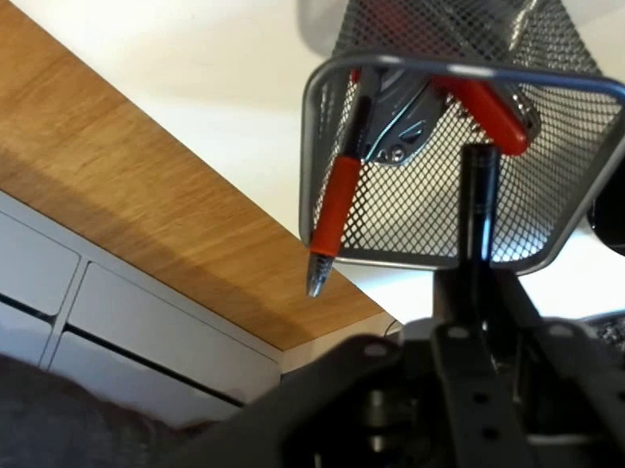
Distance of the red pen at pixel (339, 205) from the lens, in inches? 8.4 in.
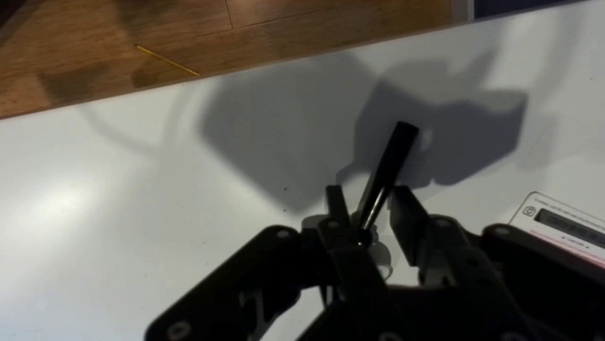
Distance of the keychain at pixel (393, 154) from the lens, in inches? 6.4 in.
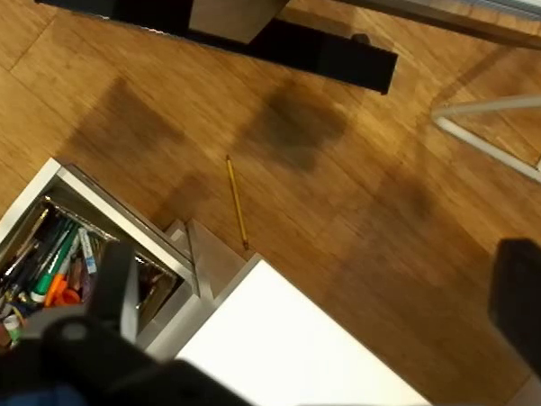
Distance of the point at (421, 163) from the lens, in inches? 54.6 in.
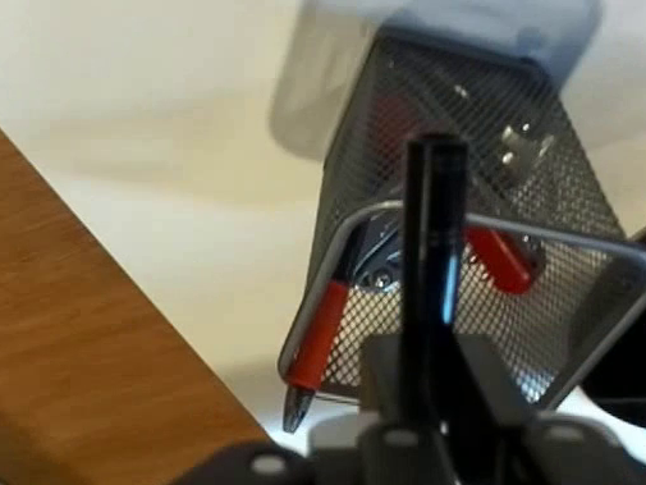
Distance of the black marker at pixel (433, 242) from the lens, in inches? 6.2 in.
